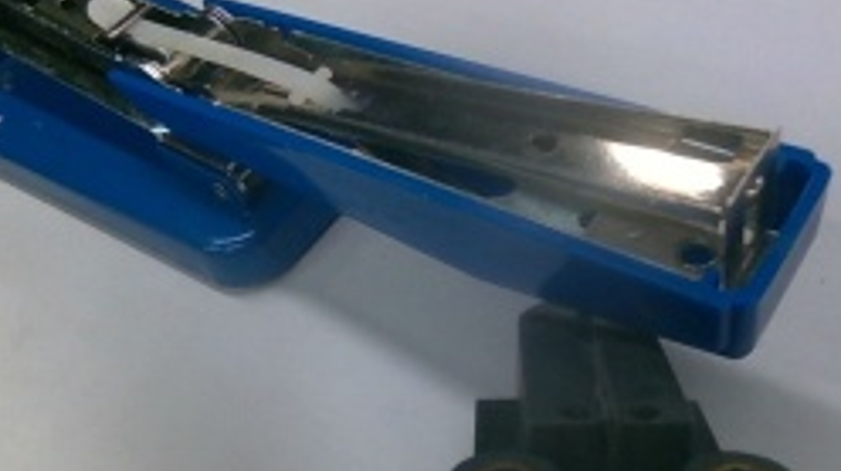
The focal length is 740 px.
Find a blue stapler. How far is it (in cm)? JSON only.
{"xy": [218, 123], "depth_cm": 11.7}
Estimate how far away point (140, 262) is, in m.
0.14
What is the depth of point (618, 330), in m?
0.09
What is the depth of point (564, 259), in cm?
9.0
